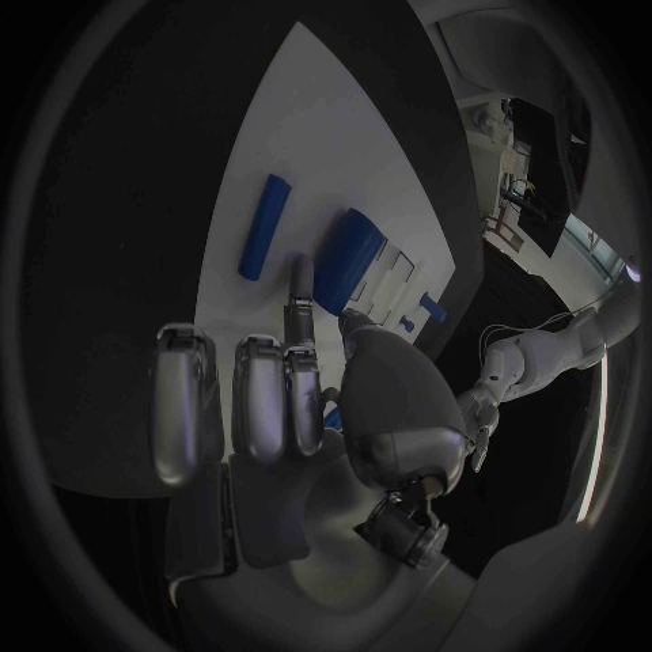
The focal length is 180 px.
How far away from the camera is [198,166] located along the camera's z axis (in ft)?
0.230

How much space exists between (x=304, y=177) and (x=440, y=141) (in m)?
0.173

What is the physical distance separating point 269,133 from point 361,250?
82 millimetres

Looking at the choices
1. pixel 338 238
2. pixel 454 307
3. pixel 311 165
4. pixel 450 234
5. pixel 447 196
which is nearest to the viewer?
pixel 311 165

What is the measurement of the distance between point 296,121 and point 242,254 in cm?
7.3

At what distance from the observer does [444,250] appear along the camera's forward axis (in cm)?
24.6

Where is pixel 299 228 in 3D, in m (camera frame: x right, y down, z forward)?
(-0.016, -0.054, 0.119)

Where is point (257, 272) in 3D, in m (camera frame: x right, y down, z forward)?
(-0.039, -0.026, 0.104)

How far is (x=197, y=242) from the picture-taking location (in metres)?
0.089

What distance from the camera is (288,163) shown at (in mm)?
93

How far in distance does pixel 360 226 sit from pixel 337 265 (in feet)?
0.088

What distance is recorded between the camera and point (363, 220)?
113 mm

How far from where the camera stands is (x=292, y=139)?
86mm

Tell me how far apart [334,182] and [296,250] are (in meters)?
0.048

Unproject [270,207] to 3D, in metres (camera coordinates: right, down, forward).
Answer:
(-0.027, -0.051, 0.088)

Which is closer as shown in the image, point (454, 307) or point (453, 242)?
point (453, 242)

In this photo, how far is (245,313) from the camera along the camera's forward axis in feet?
0.421

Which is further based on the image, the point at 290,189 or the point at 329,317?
the point at 329,317

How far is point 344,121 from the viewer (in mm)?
93

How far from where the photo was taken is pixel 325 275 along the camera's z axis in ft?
0.410

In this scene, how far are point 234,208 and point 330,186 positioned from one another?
0.216 ft

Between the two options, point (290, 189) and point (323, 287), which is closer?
point (290, 189)

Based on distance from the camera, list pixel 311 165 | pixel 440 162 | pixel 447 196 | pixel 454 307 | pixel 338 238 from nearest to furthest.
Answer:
pixel 311 165 < pixel 338 238 < pixel 440 162 < pixel 447 196 < pixel 454 307
